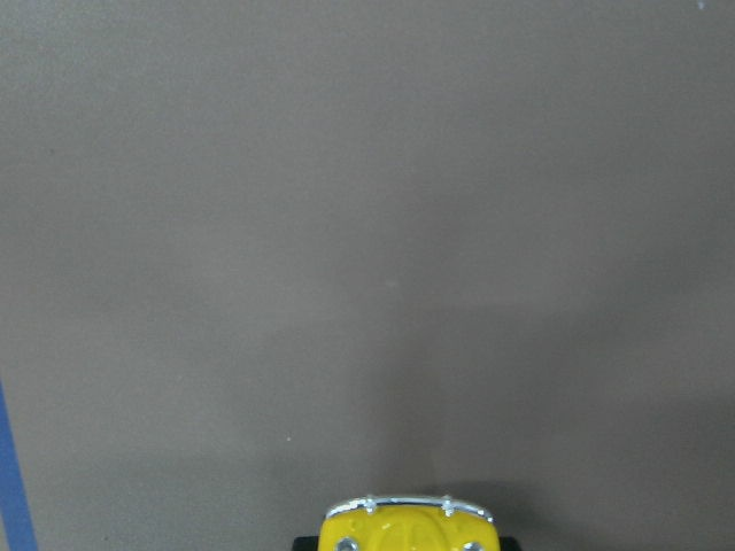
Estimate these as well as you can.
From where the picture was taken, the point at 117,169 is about 0.17 m away.
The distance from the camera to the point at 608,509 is 0.18 m.
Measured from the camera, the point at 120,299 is 0.17 m away.
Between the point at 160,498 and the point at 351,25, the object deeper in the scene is the point at 160,498.
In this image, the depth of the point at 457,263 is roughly 0.17 m.
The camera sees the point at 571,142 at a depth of 0.16 m.
